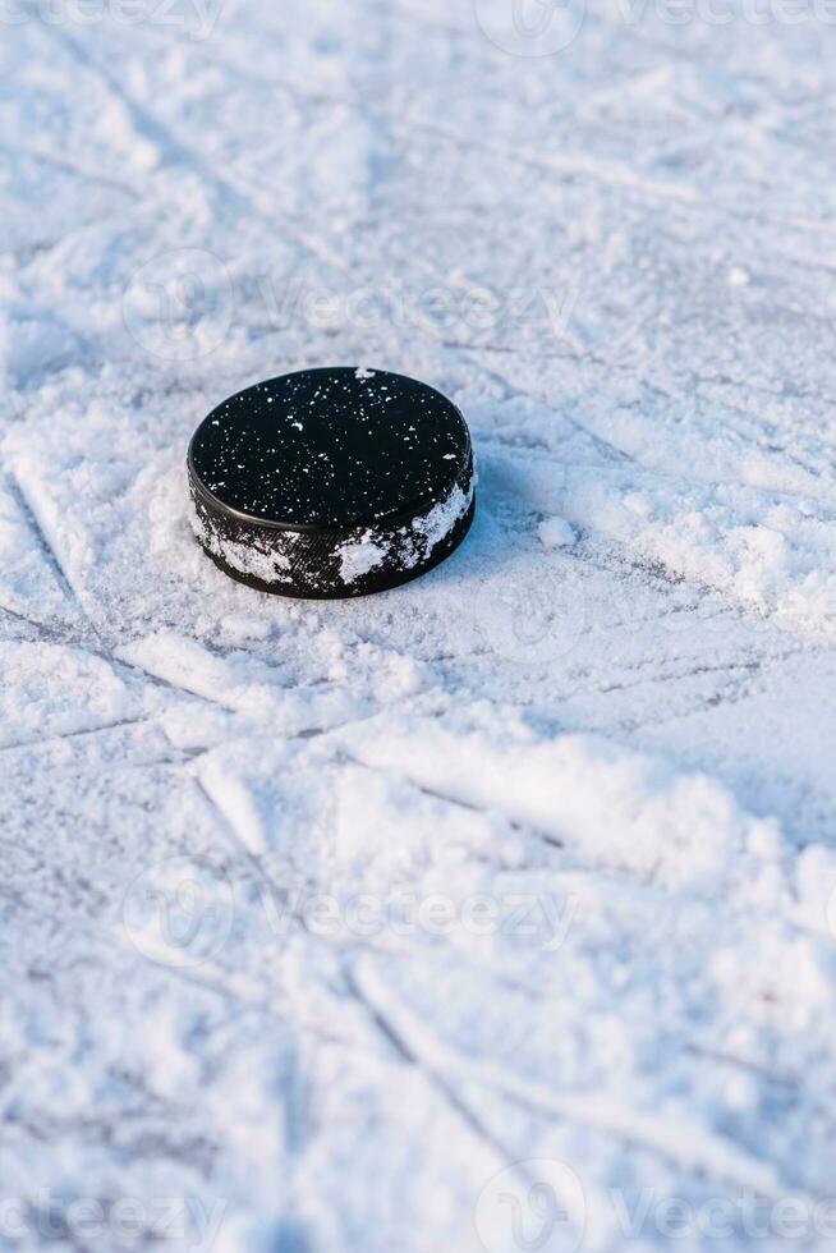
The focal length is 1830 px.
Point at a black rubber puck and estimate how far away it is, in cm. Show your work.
Position in the image: (331, 482)
Endpoints: (193, 495), (472, 469)
Apparent span = sqrt((472 - 193)**2 + (495 - 469)**2) = 280 px
True span ~ 7.5 cm
Depth = focal length * true span / apparent span = 1830 * 7.5 / 280 = 49.0 cm
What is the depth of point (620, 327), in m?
0.601
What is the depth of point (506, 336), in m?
0.601
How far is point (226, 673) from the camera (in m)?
0.467
